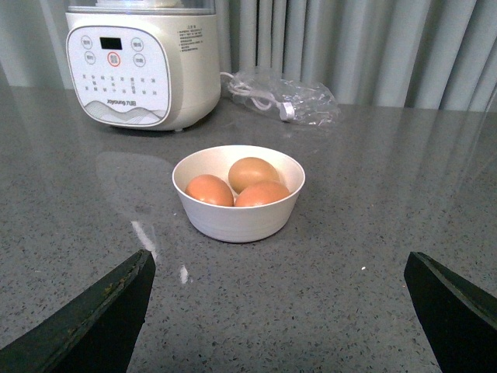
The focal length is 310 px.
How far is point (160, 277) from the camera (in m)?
0.234
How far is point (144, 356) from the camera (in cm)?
18.2
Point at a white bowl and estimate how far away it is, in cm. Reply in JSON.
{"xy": [230, 224], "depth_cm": 24.6}
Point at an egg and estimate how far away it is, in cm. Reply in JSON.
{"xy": [206, 188], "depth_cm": 26.8}
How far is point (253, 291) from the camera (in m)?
0.225
